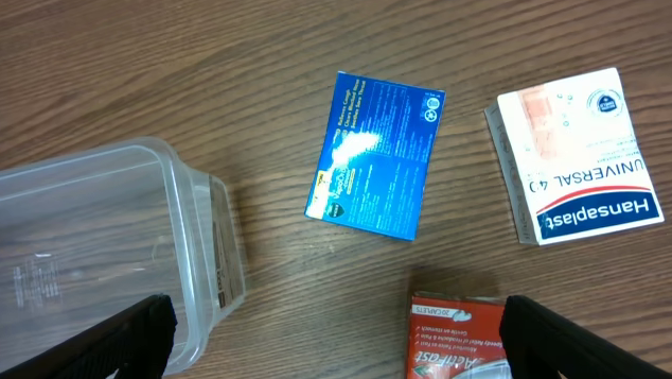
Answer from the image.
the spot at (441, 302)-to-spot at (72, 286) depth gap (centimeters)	6.2
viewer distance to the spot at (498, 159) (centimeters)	27.1
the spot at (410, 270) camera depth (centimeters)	27.1
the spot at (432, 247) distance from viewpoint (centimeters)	27.0
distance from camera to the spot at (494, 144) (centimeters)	27.2
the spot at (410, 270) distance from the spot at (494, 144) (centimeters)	11.9
